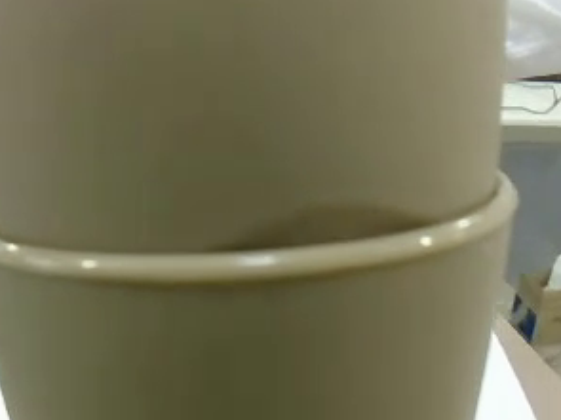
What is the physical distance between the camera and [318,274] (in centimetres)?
6.2

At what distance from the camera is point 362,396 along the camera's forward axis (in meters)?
0.069

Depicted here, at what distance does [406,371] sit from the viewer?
70mm

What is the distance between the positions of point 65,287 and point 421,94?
3.9cm

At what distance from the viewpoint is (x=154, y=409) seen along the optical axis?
6.6 cm

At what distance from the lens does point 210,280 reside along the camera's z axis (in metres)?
0.061

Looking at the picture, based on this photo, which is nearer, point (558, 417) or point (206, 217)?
point (206, 217)

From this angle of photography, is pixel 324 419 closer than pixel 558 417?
Yes

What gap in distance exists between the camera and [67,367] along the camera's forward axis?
67mm

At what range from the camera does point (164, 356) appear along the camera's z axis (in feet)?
0.209

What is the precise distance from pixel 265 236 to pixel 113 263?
0.014 meters

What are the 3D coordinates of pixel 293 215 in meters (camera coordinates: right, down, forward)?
(0.001, 0.000, 0.063)

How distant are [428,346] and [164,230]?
0.102 feet

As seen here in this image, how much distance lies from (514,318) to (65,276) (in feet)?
8.953

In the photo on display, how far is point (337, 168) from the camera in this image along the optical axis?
0.205ft

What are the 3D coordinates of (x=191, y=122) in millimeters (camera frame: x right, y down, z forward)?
(-8, -8, 59)

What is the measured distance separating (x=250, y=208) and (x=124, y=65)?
0.056 feet

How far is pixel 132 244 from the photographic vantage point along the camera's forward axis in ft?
0.205

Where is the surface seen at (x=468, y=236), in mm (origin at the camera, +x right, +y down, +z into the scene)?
(20, 2, 71)
